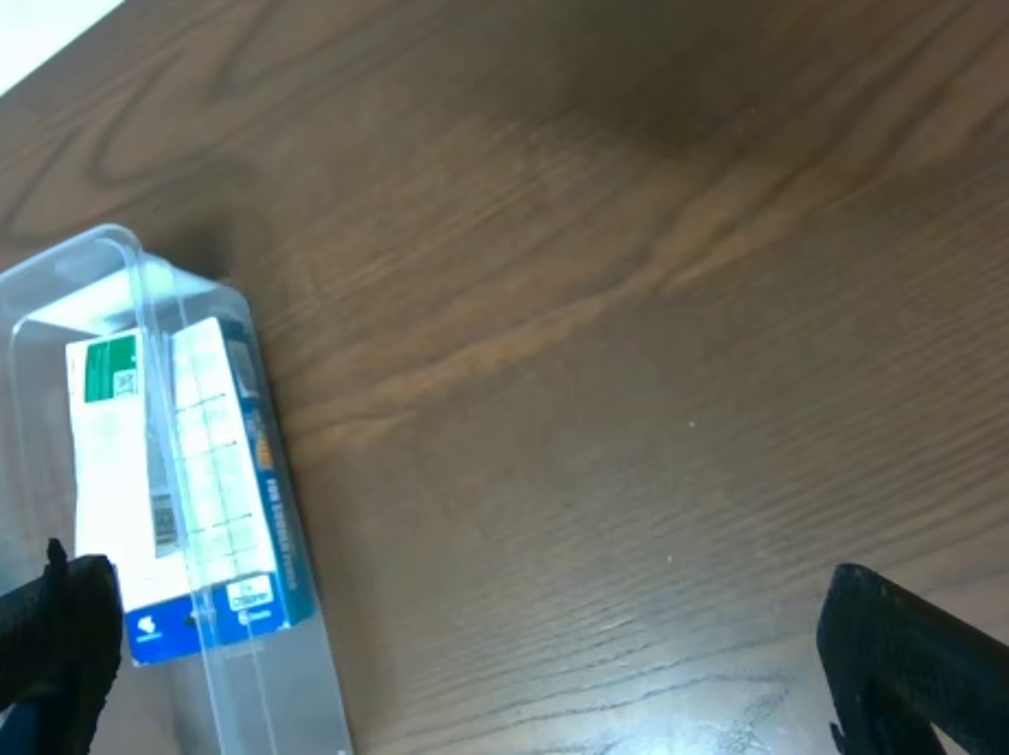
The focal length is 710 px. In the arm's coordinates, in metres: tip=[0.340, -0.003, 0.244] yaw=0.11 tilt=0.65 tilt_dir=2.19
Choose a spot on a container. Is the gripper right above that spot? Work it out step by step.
Container: at (239, 699)
Spot straight below the gripper: (660, 498)
Offset right in the image ≈ -0.191 m
Offset up in the image ≈ -0.096 m
Image right, in the arm's axes = (cos(yaw), sin(yaw)) = (cos(0.11), sin(0.11)) = (0.994, 0.110)
Image up, in the arm's axes = (-sin(yaw), cos(yaw)) = (-0.110, 0.994)
Move = offset right × image right + offset up × image up = -0.191 × (0.994, 0.110) + (-0.096) × (-0.110, 0.994) = (-0.179, -0.116) m
Target = tip + move = (0.340, -0.003) + (-0.179, -0.116) = (0.161, -0.119) m
Distance to move = √((-0.179)² + (-0.116)²) = 0.213 m
Lined up (within 0.02 m)? 0.213 ≥ 0.02, so no
